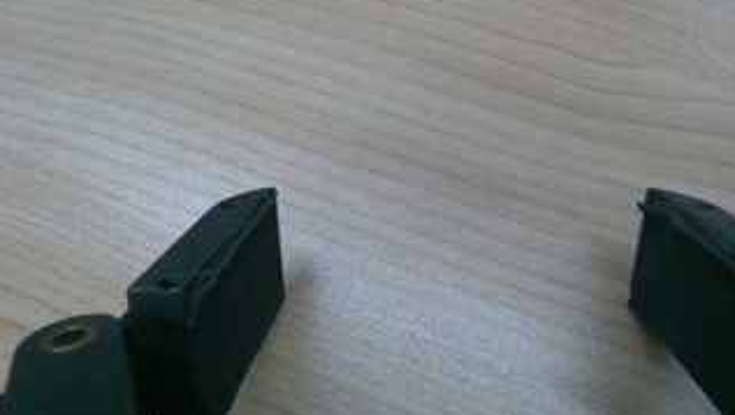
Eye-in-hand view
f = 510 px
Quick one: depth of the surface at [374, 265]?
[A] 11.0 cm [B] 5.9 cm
[A]

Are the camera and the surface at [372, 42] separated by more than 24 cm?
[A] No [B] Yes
[A]

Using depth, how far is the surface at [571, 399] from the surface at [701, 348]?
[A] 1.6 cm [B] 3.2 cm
[B]

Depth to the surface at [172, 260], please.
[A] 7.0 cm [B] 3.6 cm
[A]

